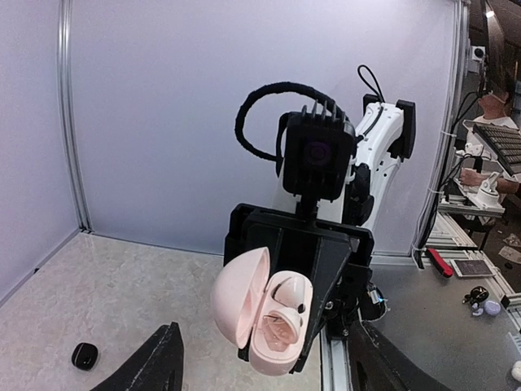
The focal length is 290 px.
Q: Given a maximum fingertip travel of 0.06 metres, is the pale earbud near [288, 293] out of reach of the gripper?
A: no
Q: Could the fingertips reach the pink charging case near [257, 307] only by traveling more than 0.032 metres in a straight line?
A: no
